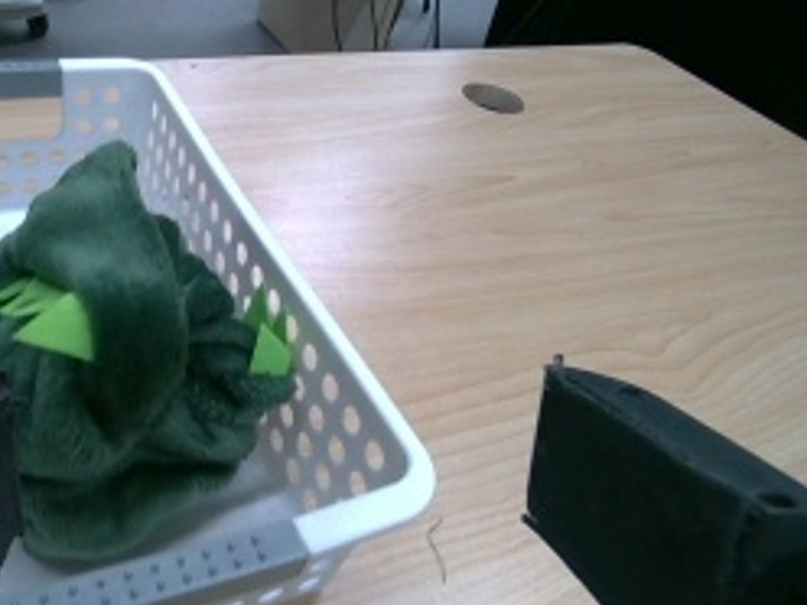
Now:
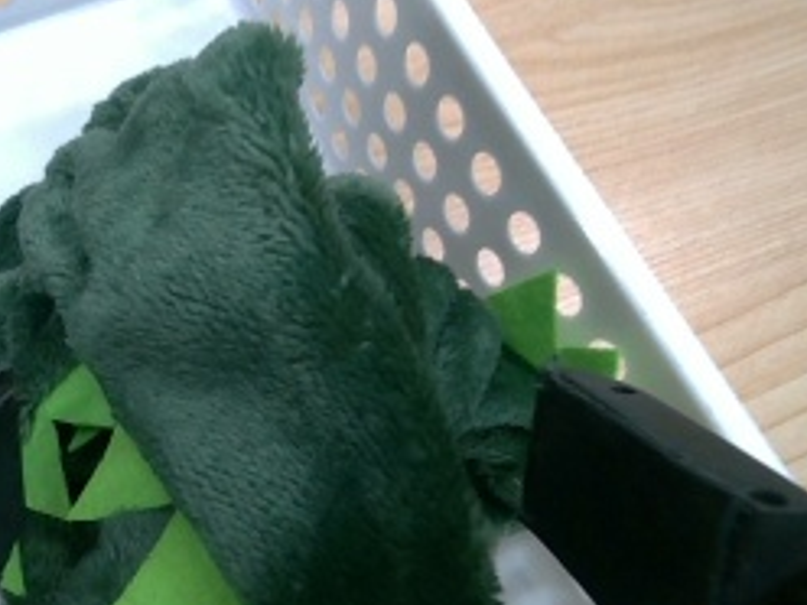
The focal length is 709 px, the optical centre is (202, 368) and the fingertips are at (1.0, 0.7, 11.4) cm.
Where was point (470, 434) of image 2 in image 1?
[210, 343]
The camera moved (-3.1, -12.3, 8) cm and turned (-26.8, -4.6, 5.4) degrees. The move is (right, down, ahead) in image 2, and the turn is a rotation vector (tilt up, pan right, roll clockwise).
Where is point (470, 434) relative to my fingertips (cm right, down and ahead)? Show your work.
Same point in image 1: (210, 343)
Lens distortion: small
Corrected for the turn = (210, 343) rotated by (26.8, 4.6, -5.4) degrees = (253, -26)
Parallax in y = -26 - 434 = -460 px
Pixels from centre = -26 - 368 = -394 px
Depth = (focal length · move down - pixels from centre · move ahead) / parallax = (709 · (-12.3) - (-394) · 8) / (-460) = (-8720.7 - (-3152)) / (-460) = -5568.7 / (-460) = 12.1 cm
Right of the camera = (x - centre x) · depth / focal length = (470 - 202) · 12.1 / 709 = 4.6 cm
Down from the camera = (y - centre y) · depth / focal length = (434 - 368) · 12.1 / 709 = 1.1 cm
Offset = (right, down, depth) - fingertips = (4.6, 1.1, 12.1) - (1.0, 0.7, 11.4) = (3.6, 0.4, 0.7) cm
Would the fingertips close on that exact spot? maybe
